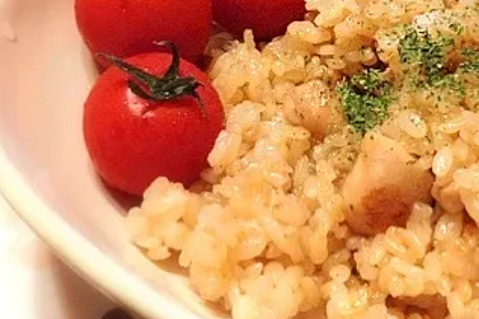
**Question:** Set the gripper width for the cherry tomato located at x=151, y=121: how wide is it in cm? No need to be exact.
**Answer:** 3

